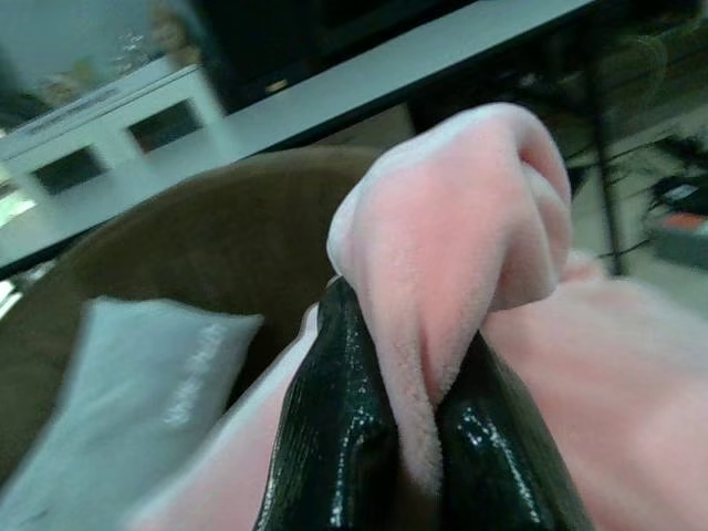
Question: Okay, the point at column 407, row 87 versus the point at column 458, row 190: which one's closer to the camera?
Answer: The point at column 458, row 190.

Question: I'd like the distance from the camera to the point at column 449, row 272.
Answer: 6.1cm.

Question: Please tell me the depth of the point at column 384, row 105 as seen from the camera.
Answer: 80.8cm.

